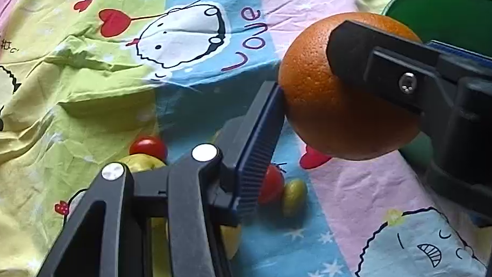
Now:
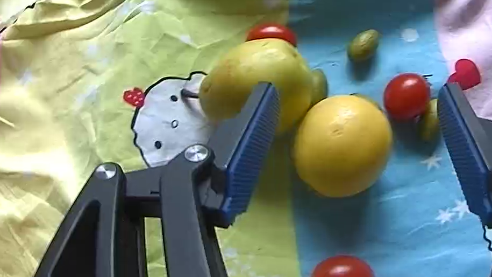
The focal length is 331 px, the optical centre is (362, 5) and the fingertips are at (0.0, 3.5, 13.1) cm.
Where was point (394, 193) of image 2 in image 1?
[264, 262]
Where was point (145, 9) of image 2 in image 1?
[56, 139]
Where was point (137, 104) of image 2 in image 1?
[65, 213]
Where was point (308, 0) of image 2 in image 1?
[170, 110]
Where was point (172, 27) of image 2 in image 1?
[78, 150]
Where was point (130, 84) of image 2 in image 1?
[57, 199]
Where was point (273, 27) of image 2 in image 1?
[147, 139]
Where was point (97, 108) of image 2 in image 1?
[43, 218]
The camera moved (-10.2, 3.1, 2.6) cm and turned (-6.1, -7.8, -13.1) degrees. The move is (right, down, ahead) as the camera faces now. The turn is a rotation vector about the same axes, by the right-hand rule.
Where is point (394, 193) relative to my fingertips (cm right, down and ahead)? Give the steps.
In image 1: (264, 262)
Lens distortion: too large to triangulate
Depth by eye ≈ 18.0 cm
Right of the camera ≈ 2.0 cm
Down from the camera ≈ 11.5 cm
From the fingertips = (right, down, depth) − fingertips = (2.0, 11.5, 18.0) − (0.0, 3.5, 13.1) = (2.0, 8.0, 4.9) cm
Between the fingers? no
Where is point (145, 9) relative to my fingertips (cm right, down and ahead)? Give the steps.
In image 1: (56, 139)
Lens distortion: too large to triangulate
Depth by eye ≈ 17.9 cm
Right of the camera ≈ -13.9 cm
Down from the camera ≈ 0.2 cm
From the fingertips = (right, down, depth) − fingertips = (-13.9, 0.2, 17.9) − (0.0, 3.5, 13.1) = (-13.9, -3.3, 4.8) cm
Between the fingers? no
